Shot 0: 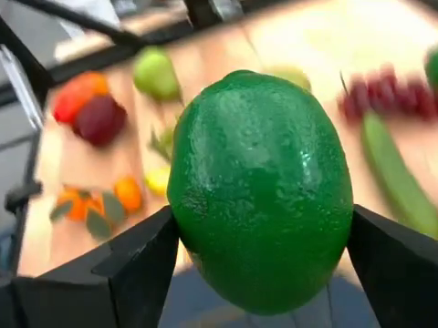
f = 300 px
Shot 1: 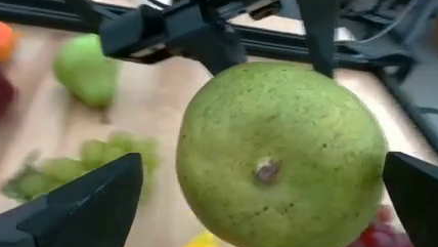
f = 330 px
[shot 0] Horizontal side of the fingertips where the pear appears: left
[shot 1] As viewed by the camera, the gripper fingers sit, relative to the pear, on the right.
